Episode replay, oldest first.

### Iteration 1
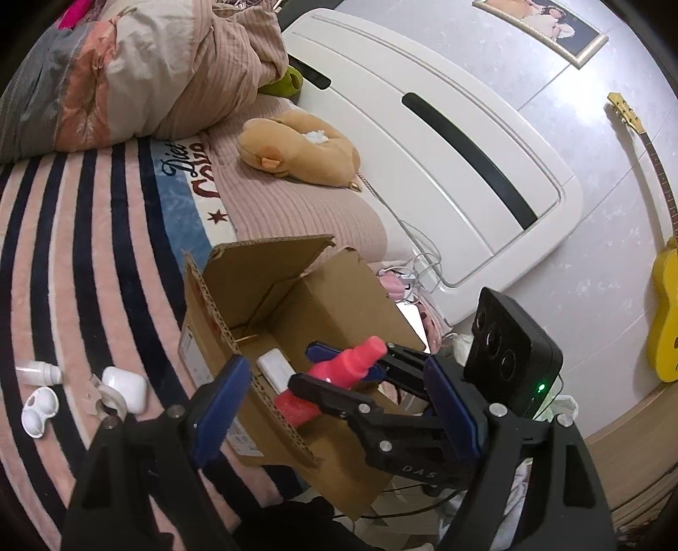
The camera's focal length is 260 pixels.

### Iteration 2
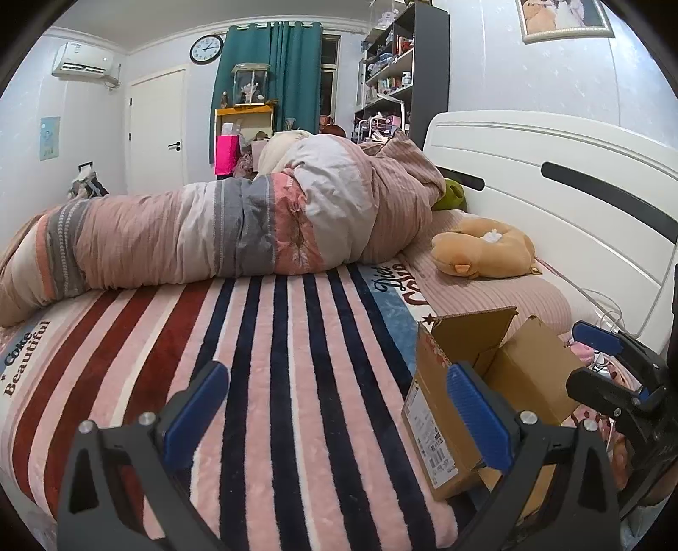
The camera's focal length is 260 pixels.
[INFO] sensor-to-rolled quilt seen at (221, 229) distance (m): 0.554
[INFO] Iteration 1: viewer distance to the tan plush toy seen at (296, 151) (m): 0.441
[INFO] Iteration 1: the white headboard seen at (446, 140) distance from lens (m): 0.598
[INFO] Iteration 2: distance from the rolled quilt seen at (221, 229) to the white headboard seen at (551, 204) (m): 0.951
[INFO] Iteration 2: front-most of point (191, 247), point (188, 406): point (188, 406)
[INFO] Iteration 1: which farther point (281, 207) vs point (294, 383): point (281, 207)
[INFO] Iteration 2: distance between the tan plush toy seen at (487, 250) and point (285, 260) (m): 0.495
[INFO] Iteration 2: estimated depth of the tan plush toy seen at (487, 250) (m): 0.531
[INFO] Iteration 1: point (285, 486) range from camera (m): 0.234
